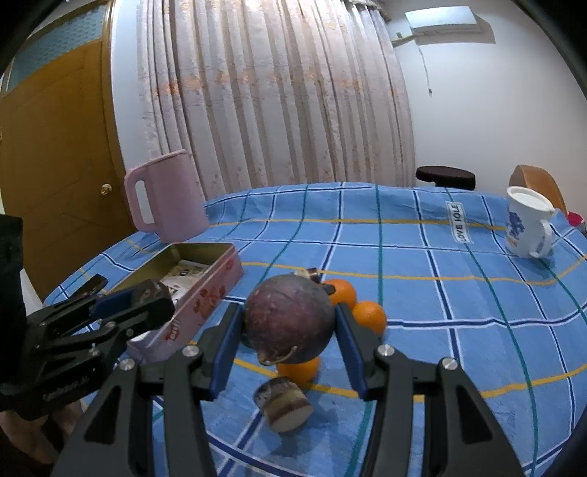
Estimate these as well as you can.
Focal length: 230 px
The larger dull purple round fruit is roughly 4.4 cm across.
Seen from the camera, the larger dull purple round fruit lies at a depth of 9.8 cm.
